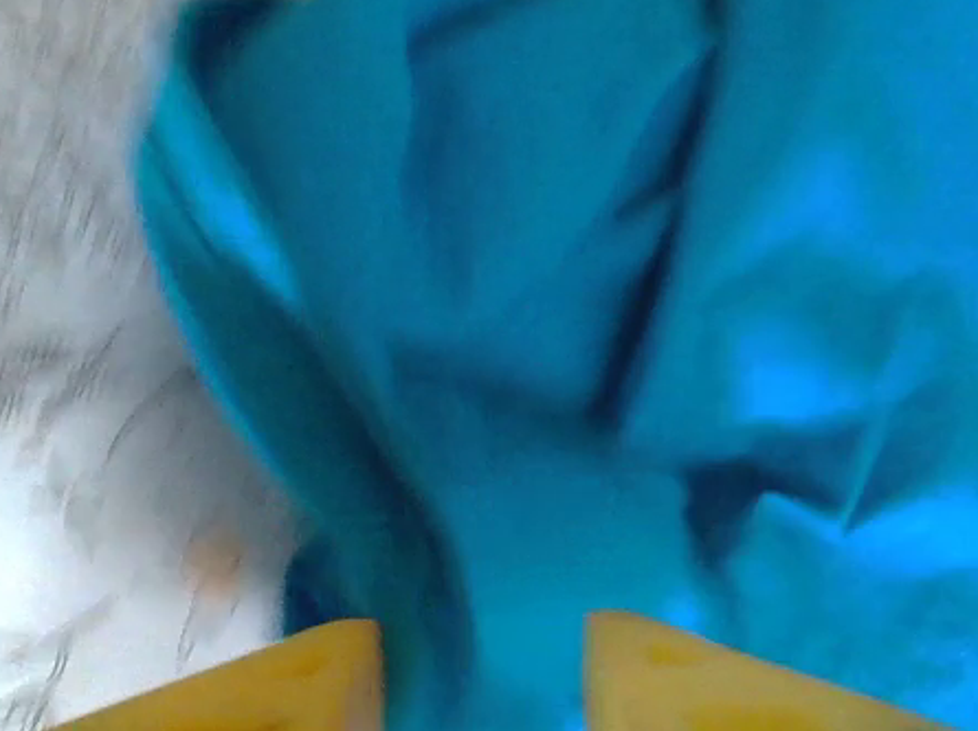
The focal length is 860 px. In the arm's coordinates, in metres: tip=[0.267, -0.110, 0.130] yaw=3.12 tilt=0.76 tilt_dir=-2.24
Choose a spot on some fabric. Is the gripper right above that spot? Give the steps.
Fabric: pixel (706, 288)
Going straight down, the gripper lands at: (227, 559)
Offset right in the picture ≈ 0.106 m
Offset up in the picture ≈ 0.064 m
Picture right, in the arm's axes = (cos(yaw), sin(yaw)) = (cos(3.12), sin(3.12)) = (-1.000, 0.022)
Picture up, in the arm's axes = (-sin(yaw), cos(yaw)) = (-0.022, -1.000)
Move = offset right × picture right + offset up × picture up = 0.106 × (-1.000, 0.022) + 0.064 × (-0.022, -1.000) = (-0.107, -0.062) m
Goal = tip + move = (0.267, -0.110) + (-0.107, -0.062) = (0.160, -0.172) m
Length of the move = √((-0.107)² + (-0.062)²) = 0.124 m
Lined up (within 0.02 m)? 0.124 ≥ 0.02, so no
